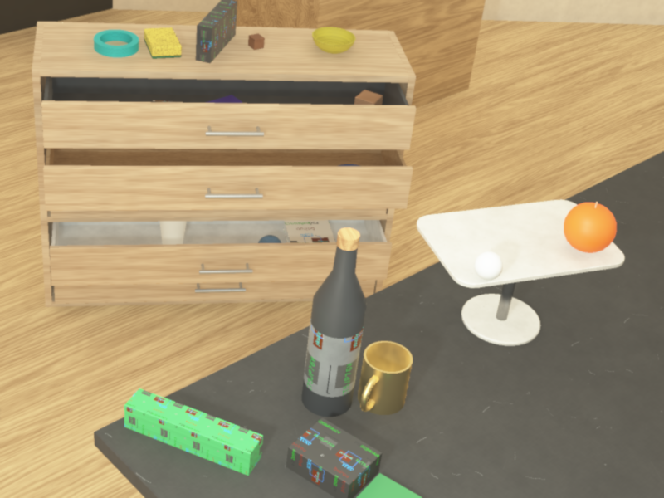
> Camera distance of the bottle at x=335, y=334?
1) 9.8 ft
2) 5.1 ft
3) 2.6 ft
2
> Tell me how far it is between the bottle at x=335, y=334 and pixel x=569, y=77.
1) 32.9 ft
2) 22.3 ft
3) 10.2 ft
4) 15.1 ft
3
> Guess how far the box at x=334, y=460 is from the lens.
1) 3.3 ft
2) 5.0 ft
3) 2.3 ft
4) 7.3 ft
2
